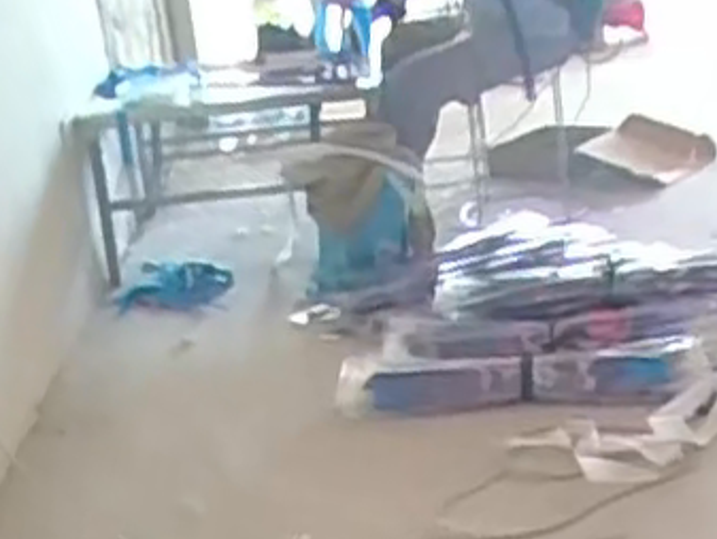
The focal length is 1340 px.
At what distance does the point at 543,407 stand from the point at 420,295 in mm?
514

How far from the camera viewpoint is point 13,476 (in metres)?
1.77

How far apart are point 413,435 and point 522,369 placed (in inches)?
8.57

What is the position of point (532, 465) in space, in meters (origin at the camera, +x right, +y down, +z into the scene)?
(0.272, 0.307, 2.120)

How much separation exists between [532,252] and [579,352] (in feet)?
1.80

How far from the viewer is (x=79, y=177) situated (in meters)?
2.91

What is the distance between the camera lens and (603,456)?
2099 mm

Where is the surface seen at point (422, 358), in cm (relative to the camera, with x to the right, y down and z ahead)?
(11.4, 16.1, 242.7)

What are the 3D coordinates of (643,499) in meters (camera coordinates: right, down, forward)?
(0.410, 0.332, 1.968)

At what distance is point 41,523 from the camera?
177.1cm

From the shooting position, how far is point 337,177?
9.040 ft

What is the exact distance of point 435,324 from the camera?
2.52 meters

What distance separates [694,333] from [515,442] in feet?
1.29

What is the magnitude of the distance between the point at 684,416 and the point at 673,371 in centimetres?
12.9

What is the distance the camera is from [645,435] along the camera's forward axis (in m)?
2.15

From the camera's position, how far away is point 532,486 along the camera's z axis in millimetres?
2063

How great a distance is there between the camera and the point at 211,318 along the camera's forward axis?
2830 mm

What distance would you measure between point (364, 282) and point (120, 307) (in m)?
0.53
